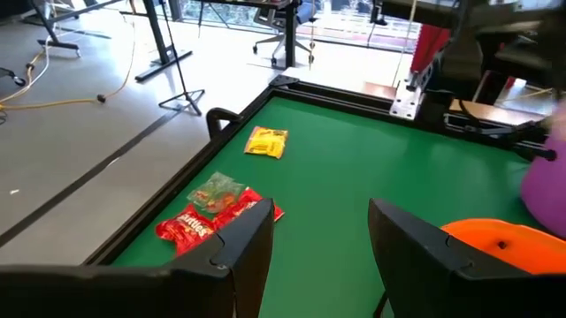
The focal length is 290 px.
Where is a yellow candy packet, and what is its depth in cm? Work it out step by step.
Pixel: (266, 141)
Edge pixels: (250, 138), (284, 144)
Size in the image = sqrt((284 - 250)^2 + (144 - 138)^2) = 35 px
Physical size ≈ 7.0 cm
Depth = focal length * physical size / size in the image = 290 * 7.0 / 35 = 58.0 cm
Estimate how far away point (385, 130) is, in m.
0.596
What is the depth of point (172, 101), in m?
2.366
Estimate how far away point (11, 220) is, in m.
1.469
